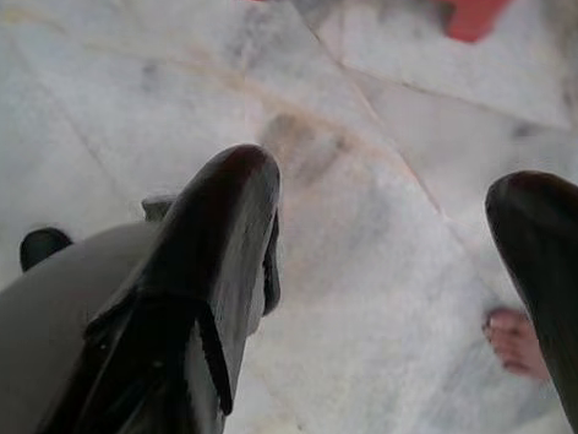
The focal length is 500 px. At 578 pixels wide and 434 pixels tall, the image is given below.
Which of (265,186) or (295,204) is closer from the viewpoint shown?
(265,186)

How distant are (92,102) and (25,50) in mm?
102

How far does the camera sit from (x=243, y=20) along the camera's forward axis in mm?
614

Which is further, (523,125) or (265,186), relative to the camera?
(523,125)

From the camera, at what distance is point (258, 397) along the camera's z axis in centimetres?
65.1

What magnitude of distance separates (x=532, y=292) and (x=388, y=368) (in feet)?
1.945

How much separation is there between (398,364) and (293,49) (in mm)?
425

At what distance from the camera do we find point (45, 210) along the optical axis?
64.1cm

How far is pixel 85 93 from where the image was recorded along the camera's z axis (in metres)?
0.627

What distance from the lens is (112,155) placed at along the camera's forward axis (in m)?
0.632

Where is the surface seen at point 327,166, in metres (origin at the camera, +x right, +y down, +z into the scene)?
(0.050, -0.065, 0.627)

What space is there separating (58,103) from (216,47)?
0.208m

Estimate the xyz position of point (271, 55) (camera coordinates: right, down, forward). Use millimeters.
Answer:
(-22, -203, 617)

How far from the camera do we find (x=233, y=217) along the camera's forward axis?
2.93 inches

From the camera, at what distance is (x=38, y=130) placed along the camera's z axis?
0.633m

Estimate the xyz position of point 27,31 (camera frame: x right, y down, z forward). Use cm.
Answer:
(-32.2, -22.9, 62.2)

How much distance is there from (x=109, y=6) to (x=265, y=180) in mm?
618

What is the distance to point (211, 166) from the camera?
92 millimetres

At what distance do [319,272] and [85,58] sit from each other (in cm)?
39.6

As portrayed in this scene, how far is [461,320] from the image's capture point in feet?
2.076
